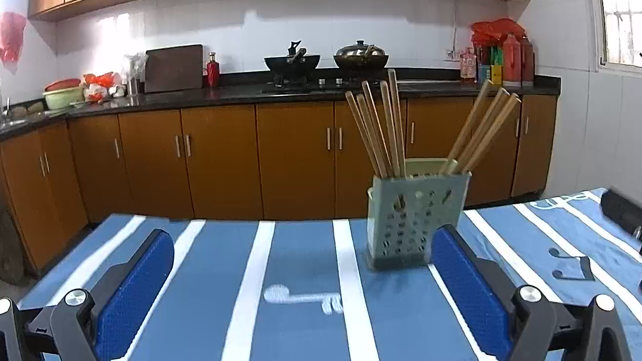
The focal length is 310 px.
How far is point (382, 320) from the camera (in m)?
0.307
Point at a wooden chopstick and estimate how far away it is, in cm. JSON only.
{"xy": [358, 120], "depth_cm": 33.2}
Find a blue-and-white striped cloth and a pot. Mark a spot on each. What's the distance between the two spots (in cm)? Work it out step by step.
Blue-and-white striped cloth: pixel (271, 350), depth: about 27.0 cm
Pot: pixel (361, 57), depth: about 163.9 cm
Difference in the image plane: about 75.6 cm
Depth difference = 163.9 - 27.0 = 136.9 cm
Straight-line distance = sqrt(difference in the image plane^2 + depth difference^2) = sqrt(75.6^2 + 136.9^2) = 156.4 cm
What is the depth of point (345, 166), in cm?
156.9
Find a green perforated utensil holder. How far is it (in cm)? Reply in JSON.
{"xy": [405, 209], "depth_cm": 37.6}
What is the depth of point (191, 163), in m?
1.520
